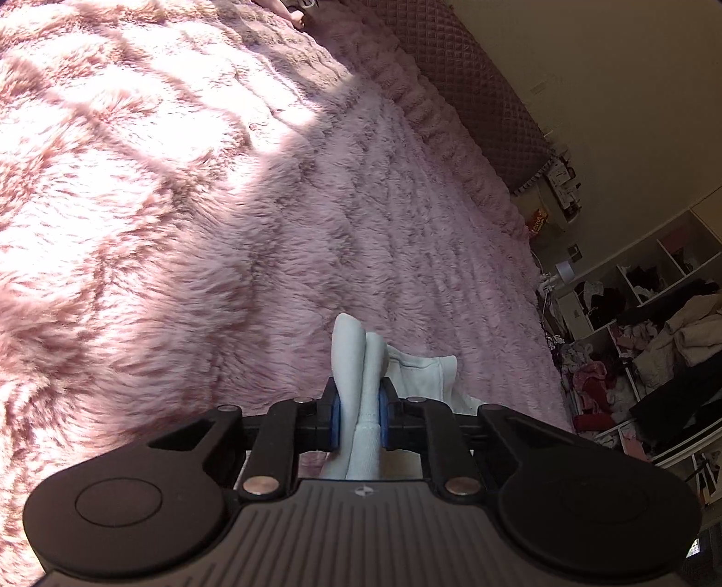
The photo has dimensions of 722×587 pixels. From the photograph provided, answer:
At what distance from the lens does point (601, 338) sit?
2.159 meters

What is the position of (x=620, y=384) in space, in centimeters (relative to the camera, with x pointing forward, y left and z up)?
(184.4, -181.4, -61.8)

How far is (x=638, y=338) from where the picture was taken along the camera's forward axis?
6.176ft

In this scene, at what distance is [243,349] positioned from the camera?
164mm

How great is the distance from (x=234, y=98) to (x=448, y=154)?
1165 mm

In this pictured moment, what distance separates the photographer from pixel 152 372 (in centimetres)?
11.9

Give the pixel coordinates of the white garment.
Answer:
[361, 365]

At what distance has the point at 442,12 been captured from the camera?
1.228 meters

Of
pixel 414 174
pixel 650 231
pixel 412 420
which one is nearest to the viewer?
pixel 412 420

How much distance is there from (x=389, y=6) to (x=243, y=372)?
5.650ft

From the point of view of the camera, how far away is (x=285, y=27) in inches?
23.88

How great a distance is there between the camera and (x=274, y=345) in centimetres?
18.3

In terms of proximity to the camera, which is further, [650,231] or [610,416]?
[650,231]

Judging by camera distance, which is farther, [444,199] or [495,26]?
[495,26]

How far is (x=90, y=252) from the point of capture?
0.379 ft

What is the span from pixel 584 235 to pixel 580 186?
43.8 centimetres

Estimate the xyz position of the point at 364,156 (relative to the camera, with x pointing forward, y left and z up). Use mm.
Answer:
(484, -6, 202)

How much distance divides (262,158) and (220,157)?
0.051m
